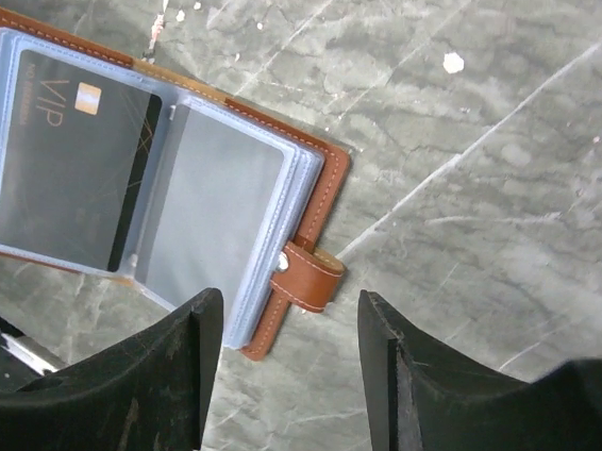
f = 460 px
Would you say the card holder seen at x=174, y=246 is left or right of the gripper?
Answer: Left.
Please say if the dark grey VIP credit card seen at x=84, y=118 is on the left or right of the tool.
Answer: Left.
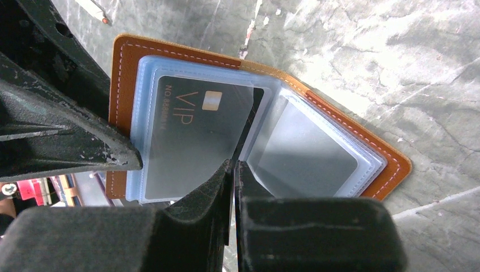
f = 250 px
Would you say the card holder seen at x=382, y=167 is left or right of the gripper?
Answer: Right.
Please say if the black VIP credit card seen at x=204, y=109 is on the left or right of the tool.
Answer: Left.
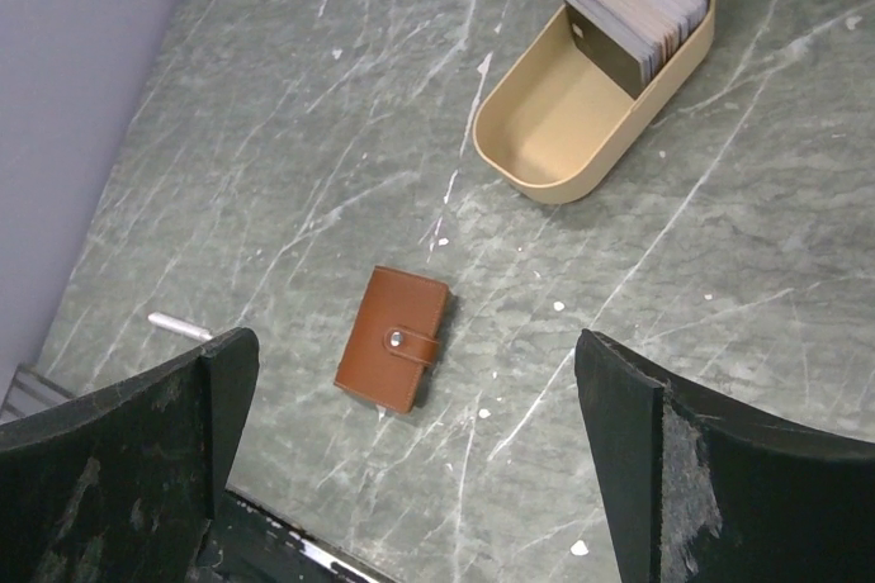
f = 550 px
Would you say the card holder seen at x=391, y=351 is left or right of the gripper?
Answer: Left.
